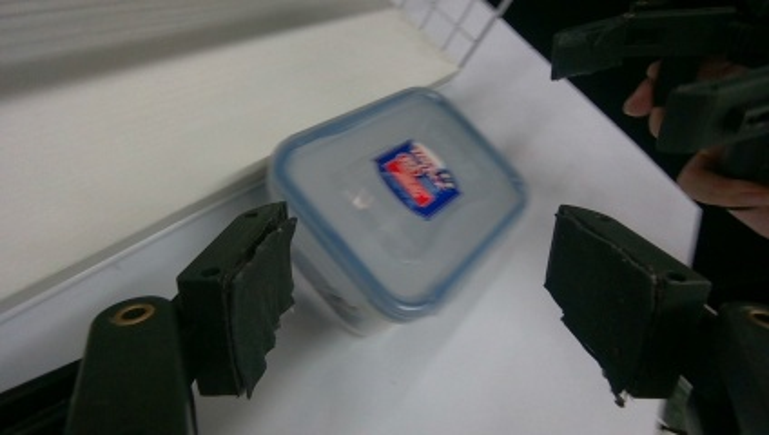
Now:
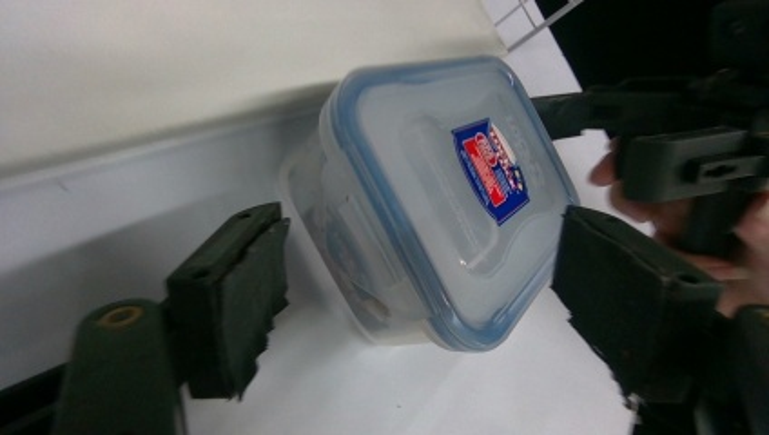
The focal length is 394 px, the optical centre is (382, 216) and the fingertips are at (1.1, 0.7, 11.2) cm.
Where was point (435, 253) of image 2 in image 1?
[366, 256]
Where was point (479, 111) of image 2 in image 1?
[402, 135]
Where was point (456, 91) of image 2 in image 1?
[377, 127]
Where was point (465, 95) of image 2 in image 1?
[388, 127]
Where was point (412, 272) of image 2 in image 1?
[349, 274]
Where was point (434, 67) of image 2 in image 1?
[356, 115]
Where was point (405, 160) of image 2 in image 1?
[332, 192]
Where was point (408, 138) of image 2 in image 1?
[335, 176]
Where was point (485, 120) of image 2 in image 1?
[406, 142]
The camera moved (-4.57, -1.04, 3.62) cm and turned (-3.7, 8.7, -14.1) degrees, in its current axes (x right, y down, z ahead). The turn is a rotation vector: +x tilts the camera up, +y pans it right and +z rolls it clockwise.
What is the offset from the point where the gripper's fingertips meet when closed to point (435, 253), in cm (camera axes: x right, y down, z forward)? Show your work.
Match in image 1: (366, 256)
Lens distortion: small
With the camera's turn undone = (366, 256) rotated by (3.7, -8.7, 14.1) degrees = (300, 219)
Disparity in x = 300 - 435 = -135 px
Pixels from centre = 300 - 382 = -82 px
Depth = (focal length × move right - pixels from centre × move ahead) / disparity = (394 × (-4.57) - (-82) × 3.62) / (-135) = (-1800.58 - (-296.84)) / (-135) = -1503.74 / (-135) = 11.1 cm
Right of the camera = (x - centre x) × depth / focal length = (435 - 382) × 11.1 / 394 = 1.5 cm
Down from the camera = (y - centre y) × depth / focal length = (253 - 216) × 11.1 / 394 = 1.0 cm
Offset = (right, down, depth) - fingertips = (1.5, 1.0, 11.1) - (1.1, 0.7, 11.2) = (0.4, 0.3, -0.1) cm
Between the fingers? yes
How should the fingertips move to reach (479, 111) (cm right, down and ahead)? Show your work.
Match in image 1: (402, 135)
Lens distortion: small
With the camera's turn undone = (402, 135) rotated by (3.7, -8.7, 14.1) degrees = (365, 108)
Disparity in x = 365 - 479 = -114 px
Pixels from centre = 365 - 382 = -17 px
Depth = (focal length × move right - pixels from centre × move ahead) / disparity = (394 × (-4.57) - (-17) × 3.62) / (-114) = (-1800.58 - (-61.54)) / (-114) = -1739.04 / (-114) = 15.3 cm
Right of the camera = (x - centre x) × depth / focal length = (479 - 382) × 15.3 / 394 = 3.8 cm
Down from the camera = (y - centre y) × depth / focal length = (111 - 216) × 15.3 / 394 = -4.1 cm
Offset = (right, down, depth) - fingertips = (3.8, -4.1, 15.3) - (1.1, 0.7, 11.2) = (2.7, -4.8, 4.1) cm
Between the fingers? no
